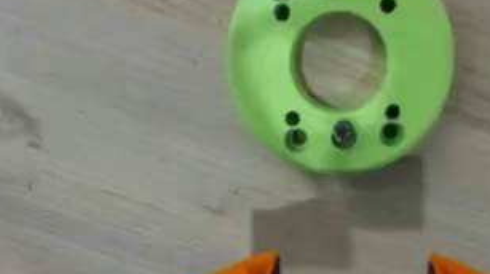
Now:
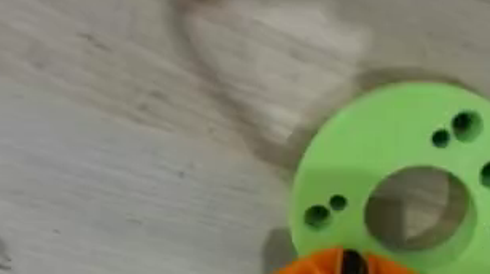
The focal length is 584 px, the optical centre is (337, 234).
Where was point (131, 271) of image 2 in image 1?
[146, 151]
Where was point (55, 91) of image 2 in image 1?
out of view
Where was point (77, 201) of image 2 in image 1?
[102, 84]
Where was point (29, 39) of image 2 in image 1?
out of view
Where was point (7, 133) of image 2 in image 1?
[44, 20]
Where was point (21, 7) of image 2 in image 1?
out of view
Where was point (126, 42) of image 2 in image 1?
out of view
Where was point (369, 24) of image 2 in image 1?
out of view
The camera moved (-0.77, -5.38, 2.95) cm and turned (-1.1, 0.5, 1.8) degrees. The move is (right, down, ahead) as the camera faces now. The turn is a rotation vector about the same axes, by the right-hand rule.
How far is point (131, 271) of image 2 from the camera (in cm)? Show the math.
In image 1: (146, 151)
Lens distortion: small
Corrected for the turn = (146, 151) rotated by (1.1, -0.5, -1.8) degrees = (137, 145)
Parallax in y = 145 - 271 = -126 px
Pixels from centre = 145 - 234 = -89 px
Depth = (focal length * move down - pixels from centre * move ahead) / parallax = (584 * (-5.38) - (-89) * 2.95) / (-126) = (-3141.92 - (-262.55)) / (-126) = -2879.37 / (-126) = 22.9 cm
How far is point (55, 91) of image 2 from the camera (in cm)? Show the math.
In image 1: out of view, so can't triangulate
Depth by eye: about 20.6 cm
